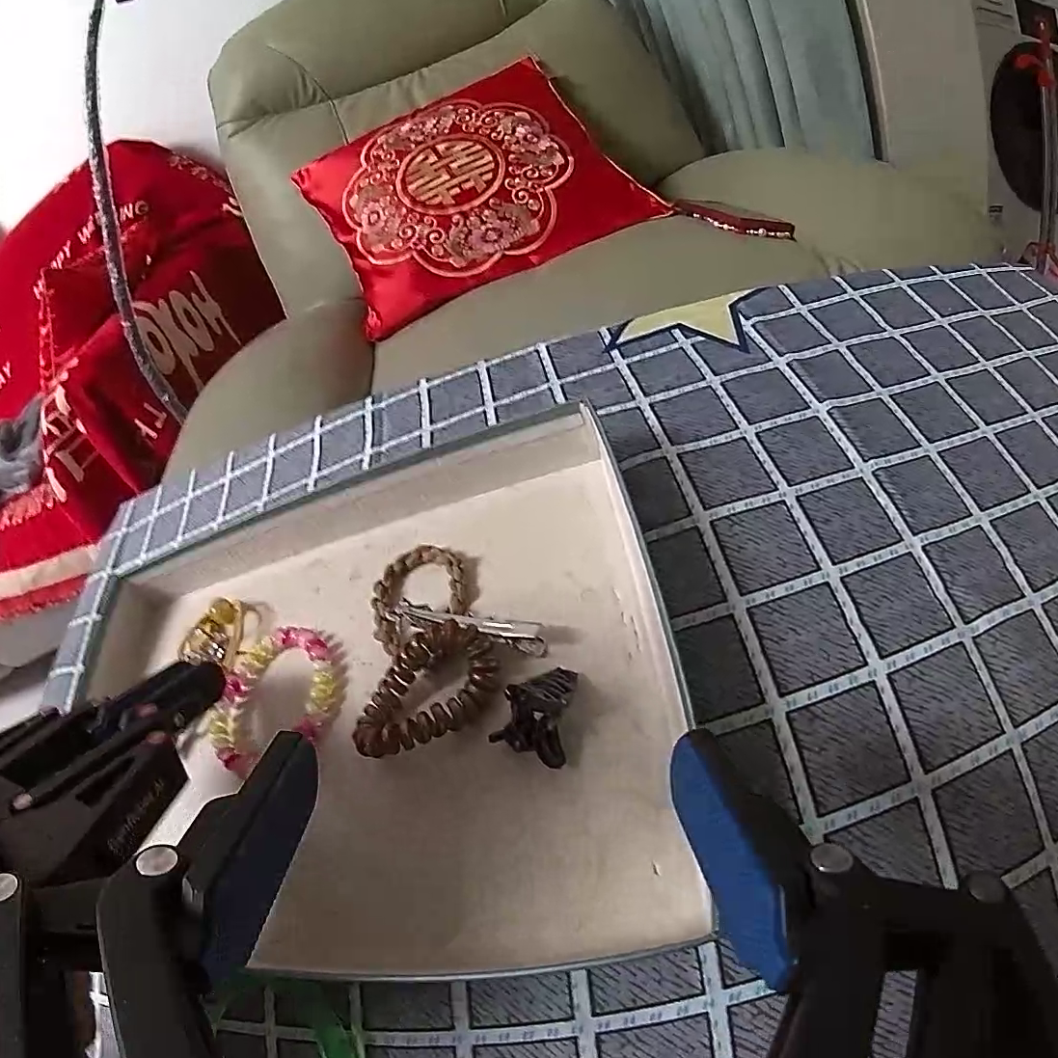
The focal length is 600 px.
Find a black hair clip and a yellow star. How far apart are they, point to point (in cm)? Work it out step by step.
Black hair clip: at (542, 697), depth ≈ 18.8 cm
Yellow star: at (713, 318), depth ≈ 30.7 cm
Gap across the image ≈ 22.5 cm
Depth gap = 30.7 - 18.8 = 11.9 cm
Distance = √(gap across the image² + depth gap²) = √(22.5² + 11.9²) = 25.5 cm
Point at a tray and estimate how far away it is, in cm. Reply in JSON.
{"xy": [446, 858], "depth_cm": 18.3}
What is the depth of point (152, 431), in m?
0.718
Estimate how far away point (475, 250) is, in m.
0.632
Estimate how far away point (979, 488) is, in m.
0.185
